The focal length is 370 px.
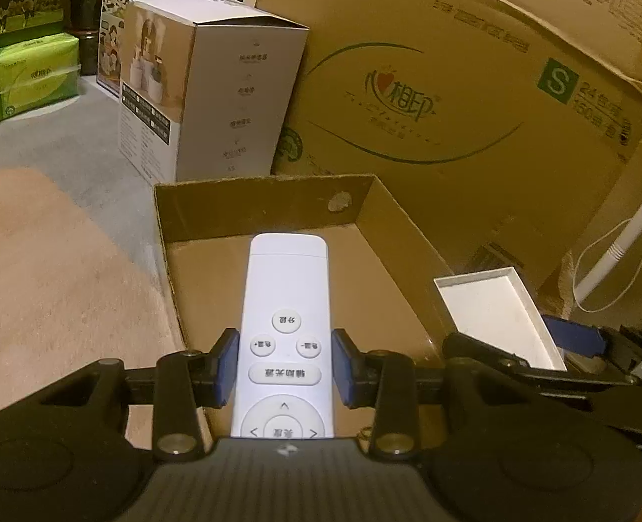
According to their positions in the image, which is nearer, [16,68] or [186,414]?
[186,414]

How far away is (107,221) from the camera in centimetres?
30.0

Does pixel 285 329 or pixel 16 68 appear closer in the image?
pixel 285 329

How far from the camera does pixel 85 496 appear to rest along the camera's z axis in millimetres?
40

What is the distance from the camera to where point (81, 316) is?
0.757ft

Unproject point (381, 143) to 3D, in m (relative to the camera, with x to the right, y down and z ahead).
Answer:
(0.058, -0.111, 0.339)

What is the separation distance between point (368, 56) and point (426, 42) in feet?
0.192

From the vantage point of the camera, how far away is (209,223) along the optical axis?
0.306 meters

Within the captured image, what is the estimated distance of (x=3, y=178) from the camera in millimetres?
285

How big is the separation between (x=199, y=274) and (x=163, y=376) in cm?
21.7

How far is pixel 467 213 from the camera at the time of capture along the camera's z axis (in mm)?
325

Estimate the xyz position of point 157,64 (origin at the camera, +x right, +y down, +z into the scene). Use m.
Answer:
(-0.136, -0.167, 0.262)

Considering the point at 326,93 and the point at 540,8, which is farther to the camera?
the point at 326,93

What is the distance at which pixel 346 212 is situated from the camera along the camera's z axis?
37.8 cm

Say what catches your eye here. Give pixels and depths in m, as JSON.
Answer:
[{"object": "open cardboard tray", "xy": [401, 249], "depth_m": 0.342}, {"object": "large carton", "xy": [472, 95], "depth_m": 0.270}, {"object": "white remote", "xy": [283, 324], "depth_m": 0.148}]

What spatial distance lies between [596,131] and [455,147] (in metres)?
0.130

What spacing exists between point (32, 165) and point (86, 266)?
0.177 metres

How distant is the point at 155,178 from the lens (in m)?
0.337
